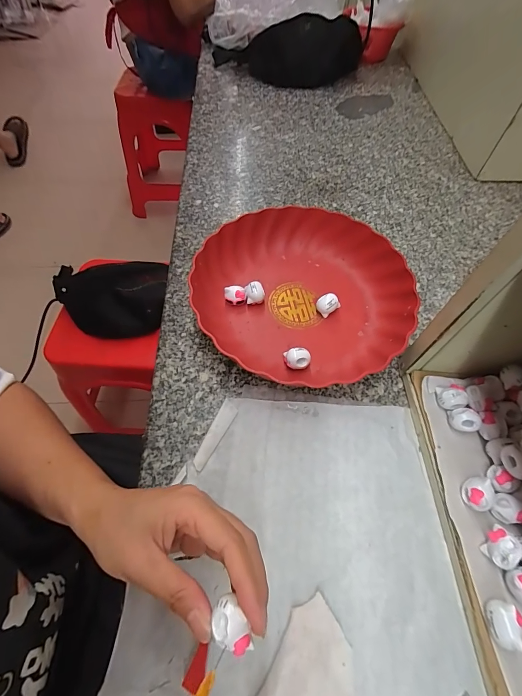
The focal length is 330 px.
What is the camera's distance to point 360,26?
74.8cm

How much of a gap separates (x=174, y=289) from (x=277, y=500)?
26.6 centimetres

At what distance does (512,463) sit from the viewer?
268 millimetres

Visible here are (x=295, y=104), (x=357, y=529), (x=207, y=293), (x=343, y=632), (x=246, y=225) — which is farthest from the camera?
(x=295, y=104)

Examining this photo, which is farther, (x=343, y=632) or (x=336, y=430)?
(x=336, y=430)

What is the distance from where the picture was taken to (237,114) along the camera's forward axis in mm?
652

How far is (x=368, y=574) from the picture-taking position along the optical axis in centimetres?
26.3

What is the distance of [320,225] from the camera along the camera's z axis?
426 mm

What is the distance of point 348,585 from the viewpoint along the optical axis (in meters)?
0.260

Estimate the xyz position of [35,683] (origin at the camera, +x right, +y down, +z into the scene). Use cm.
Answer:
(-14.8, 21.9, 22.3)

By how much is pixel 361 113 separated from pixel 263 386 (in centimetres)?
65.4

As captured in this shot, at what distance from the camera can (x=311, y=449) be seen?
1.027 feet

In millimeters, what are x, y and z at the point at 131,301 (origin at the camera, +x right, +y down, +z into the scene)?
(-263, -95, 660)

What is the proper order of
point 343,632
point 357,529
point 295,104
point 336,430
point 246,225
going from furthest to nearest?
point 295,104 > point 246,225 > point 336,430 > point 357,529 > point 343,632

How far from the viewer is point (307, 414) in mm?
327

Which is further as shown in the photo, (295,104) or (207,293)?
(295,104)

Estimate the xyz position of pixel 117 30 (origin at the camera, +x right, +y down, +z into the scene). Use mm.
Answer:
(-562, -1246, 1230)

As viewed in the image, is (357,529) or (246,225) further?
(246,225)

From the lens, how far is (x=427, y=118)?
2.190ft

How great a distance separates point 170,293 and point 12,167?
2367mm

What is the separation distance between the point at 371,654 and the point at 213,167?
62.6 centimetres

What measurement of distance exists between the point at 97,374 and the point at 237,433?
466mm
